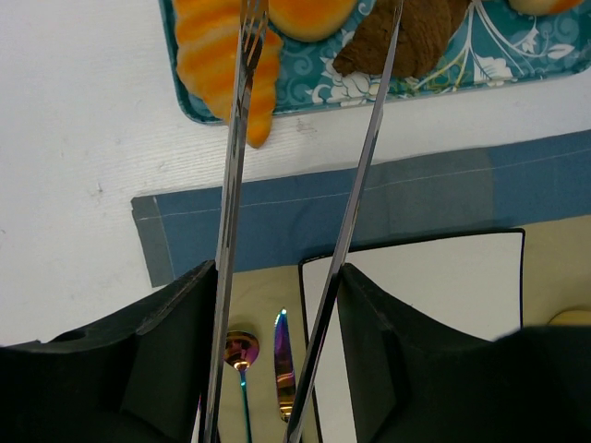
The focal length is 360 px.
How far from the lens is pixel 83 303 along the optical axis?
339mm

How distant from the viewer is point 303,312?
335mm

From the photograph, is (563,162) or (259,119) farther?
(563,162)

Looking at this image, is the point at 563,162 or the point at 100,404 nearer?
the point at 100,404

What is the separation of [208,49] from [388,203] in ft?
0.659

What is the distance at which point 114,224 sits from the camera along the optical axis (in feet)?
1.080

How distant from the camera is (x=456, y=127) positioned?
335 mm

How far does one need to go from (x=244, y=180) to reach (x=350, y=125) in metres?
0.109

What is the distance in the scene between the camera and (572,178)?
0.347 m

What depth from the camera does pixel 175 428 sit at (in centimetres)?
9.6

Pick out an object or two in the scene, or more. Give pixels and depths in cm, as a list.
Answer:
- orange striped croissant [208,55]: 26.1 cm
- teal floral tray [314,88]: 31.9 cm

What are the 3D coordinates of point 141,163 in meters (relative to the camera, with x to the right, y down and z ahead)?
(-0.135, -0.057, 0.323)

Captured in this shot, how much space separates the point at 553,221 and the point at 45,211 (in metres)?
0.482

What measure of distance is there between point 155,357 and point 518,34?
394mm

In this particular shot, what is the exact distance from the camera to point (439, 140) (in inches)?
13.23

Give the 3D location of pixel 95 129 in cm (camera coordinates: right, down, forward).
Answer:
(-17.3, -8.6, 31.6)

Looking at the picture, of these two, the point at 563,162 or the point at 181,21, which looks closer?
the point at 181,21

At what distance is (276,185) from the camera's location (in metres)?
0.330
